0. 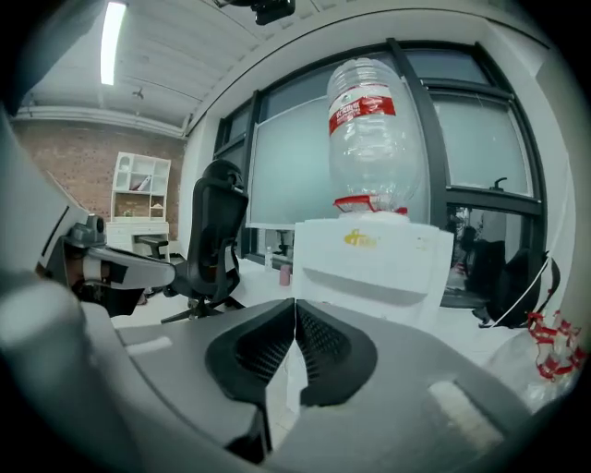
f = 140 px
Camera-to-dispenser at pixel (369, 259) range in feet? 0.7ft, roughly.
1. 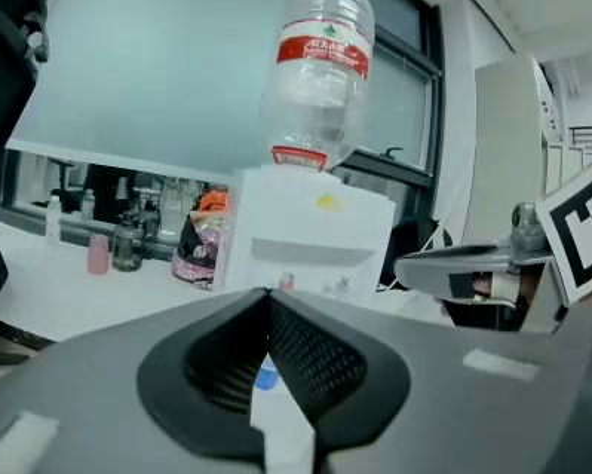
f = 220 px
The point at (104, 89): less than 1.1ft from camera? No
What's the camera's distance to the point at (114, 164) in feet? About 2.4ft.
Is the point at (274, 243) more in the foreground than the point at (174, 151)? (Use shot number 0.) Yes
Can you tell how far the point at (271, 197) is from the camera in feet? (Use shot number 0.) About 4.3ft.
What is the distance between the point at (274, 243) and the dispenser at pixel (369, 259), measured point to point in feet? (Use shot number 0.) Around 4.1ft, point to point.
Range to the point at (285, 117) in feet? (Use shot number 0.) Roughly 3.8ft from the viewpoint.
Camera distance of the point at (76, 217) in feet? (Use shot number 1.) About 2.6ft.
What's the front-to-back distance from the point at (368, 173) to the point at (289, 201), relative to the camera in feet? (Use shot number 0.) 3.1ft.
